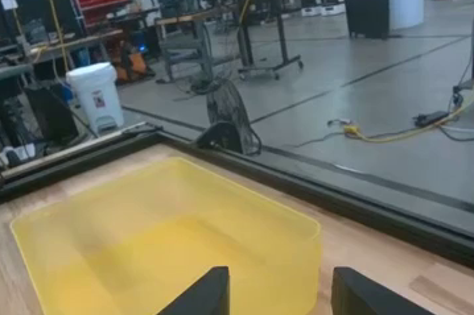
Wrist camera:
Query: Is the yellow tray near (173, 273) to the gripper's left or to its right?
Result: Left!
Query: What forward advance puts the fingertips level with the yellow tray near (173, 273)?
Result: 257 mm more.
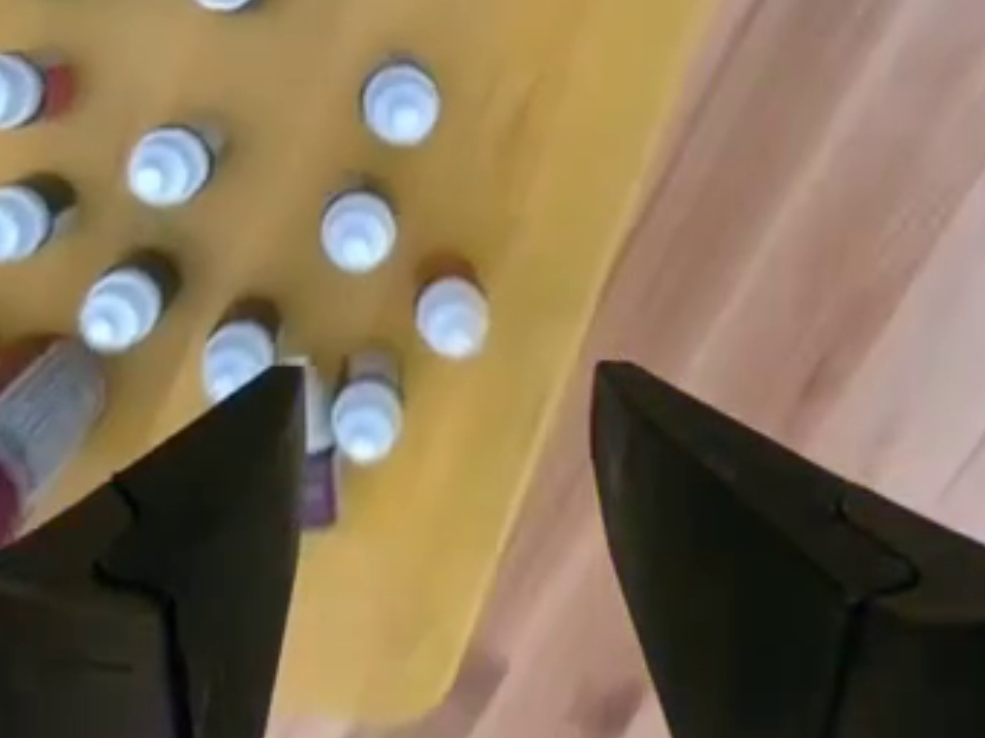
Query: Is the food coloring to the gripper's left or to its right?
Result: Left!
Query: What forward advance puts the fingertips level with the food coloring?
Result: 110 mm more.
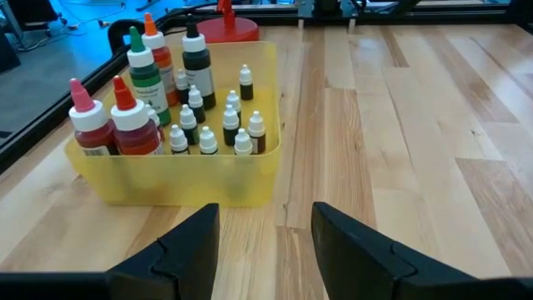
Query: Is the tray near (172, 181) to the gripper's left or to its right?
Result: Left!
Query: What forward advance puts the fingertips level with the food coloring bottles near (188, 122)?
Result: 233 mm more.
